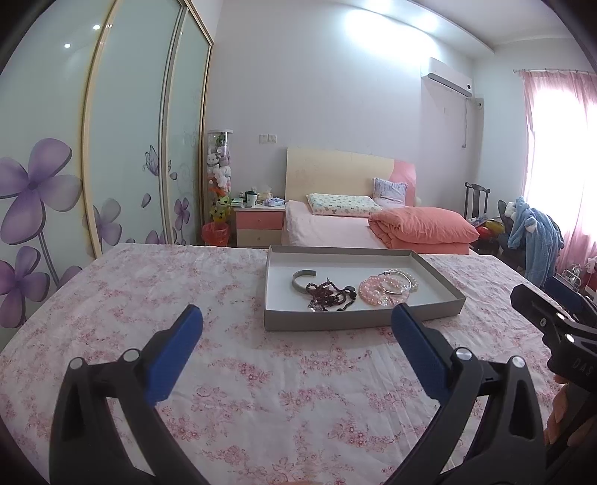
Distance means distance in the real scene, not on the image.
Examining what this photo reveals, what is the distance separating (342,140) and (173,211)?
69.29 inches

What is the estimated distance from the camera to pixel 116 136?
0.760 metres

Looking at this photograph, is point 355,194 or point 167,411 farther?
point 355,194

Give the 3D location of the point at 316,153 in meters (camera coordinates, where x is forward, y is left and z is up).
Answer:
(2.170, -0.187, 0.906)

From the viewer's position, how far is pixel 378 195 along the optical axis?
2.251m

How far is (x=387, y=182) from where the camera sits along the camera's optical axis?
222.4 centimetres

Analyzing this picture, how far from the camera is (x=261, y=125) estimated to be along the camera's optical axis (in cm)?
206.1

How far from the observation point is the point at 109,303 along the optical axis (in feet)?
0.885

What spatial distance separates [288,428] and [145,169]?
1452 millimetres

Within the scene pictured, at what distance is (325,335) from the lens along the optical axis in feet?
0.916

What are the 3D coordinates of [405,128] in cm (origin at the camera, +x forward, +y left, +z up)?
(218.3, -123.1, 132.0)

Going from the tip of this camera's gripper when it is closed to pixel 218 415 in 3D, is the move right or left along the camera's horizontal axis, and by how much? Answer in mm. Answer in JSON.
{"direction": "left", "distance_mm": 73}

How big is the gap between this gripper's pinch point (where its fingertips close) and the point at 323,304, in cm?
21.7

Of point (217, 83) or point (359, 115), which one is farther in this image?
point (359, 115)

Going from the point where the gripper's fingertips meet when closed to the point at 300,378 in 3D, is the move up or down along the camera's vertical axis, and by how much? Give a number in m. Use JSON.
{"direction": "down", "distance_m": 0.108}

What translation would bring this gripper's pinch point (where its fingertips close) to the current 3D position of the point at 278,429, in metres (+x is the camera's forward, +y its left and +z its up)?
(0.023, 0.017, -0.130)

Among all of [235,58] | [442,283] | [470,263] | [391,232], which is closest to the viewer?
[442,283]

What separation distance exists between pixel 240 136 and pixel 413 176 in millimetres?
1954

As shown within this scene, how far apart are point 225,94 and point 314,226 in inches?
64.50

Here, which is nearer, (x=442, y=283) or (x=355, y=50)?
(x=442, y=283)

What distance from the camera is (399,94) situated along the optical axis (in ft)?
6.638

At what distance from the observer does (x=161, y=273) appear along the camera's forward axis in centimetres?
38.1

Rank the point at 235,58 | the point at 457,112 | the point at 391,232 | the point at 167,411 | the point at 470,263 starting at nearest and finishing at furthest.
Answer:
the point at 167,411 < the point at 470,263 < the point at 391,232 < the point at 235,58 < the point at 457,112

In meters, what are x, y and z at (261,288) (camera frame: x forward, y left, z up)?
(0.372, 0.059, -0.074)

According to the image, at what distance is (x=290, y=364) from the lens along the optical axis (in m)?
0.231

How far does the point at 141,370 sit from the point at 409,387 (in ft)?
0.826

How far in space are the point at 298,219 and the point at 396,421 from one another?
1.688 m
